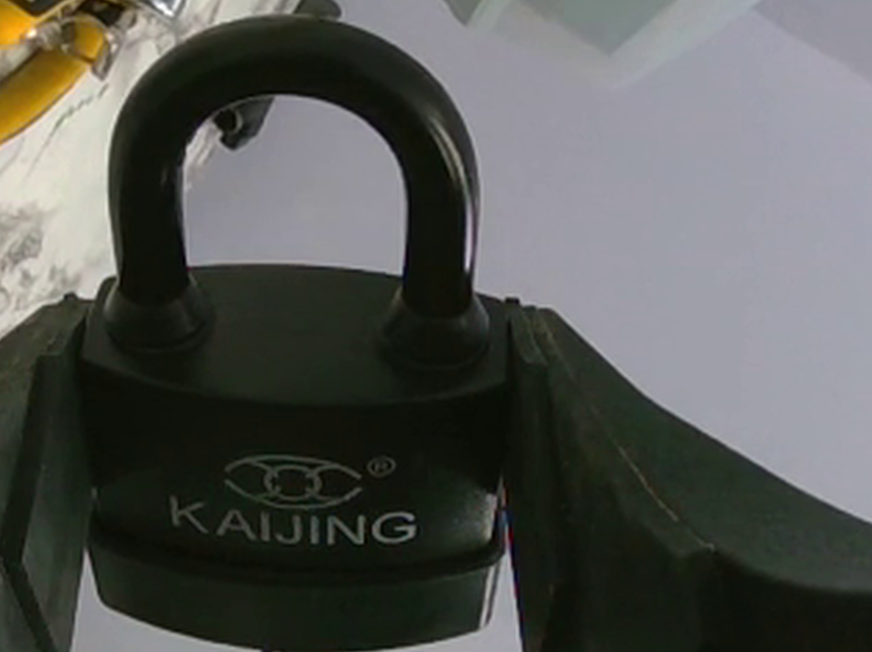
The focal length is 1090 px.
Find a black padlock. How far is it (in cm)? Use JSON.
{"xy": [295, 420], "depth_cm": 12.4}
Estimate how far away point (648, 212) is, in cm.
88.0
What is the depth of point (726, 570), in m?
0.061
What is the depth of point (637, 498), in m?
0.082
